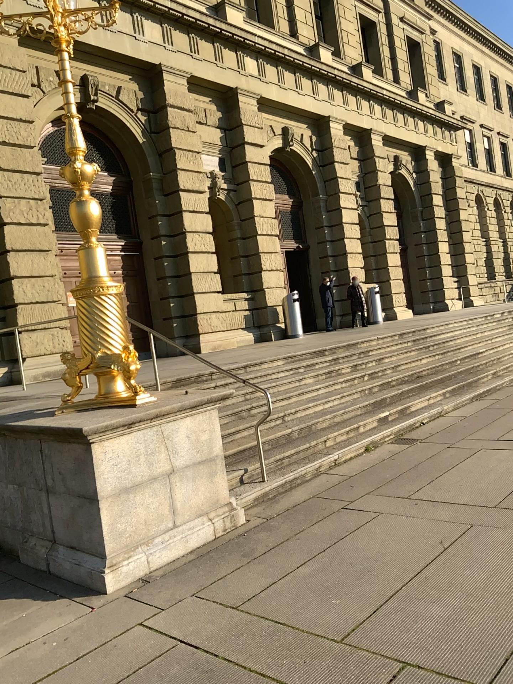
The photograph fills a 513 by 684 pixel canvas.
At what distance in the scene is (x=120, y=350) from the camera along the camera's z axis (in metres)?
4.62

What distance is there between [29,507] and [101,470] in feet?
3.32

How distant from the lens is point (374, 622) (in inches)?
116

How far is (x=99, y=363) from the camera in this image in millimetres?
4641

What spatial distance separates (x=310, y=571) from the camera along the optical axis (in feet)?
12.0

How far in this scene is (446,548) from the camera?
3.73 m

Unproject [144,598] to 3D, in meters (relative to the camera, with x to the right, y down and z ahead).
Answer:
(-0.71, 1.70, 3.67)

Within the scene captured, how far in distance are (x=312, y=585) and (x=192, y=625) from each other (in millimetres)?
759

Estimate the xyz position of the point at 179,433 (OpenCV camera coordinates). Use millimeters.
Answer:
(-596, 769, 4453)

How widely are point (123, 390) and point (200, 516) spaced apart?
1.19m

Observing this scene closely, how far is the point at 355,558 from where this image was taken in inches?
148

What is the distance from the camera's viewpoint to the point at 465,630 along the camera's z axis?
2.77 m

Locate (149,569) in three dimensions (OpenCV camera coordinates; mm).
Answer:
(-761, 1690, 4105)

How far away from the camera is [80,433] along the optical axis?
401cm

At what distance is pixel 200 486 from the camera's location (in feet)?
15.1

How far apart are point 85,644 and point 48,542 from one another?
1437 millimetres
